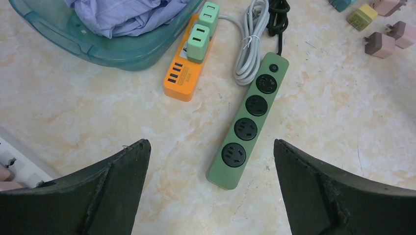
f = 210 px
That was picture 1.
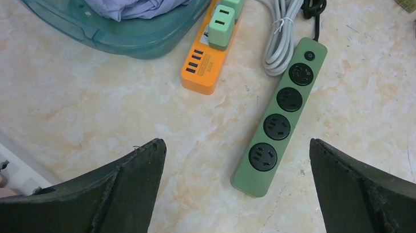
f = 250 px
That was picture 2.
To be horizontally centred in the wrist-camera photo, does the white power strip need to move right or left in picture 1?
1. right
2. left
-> 1
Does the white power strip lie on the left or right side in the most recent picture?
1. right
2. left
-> 2
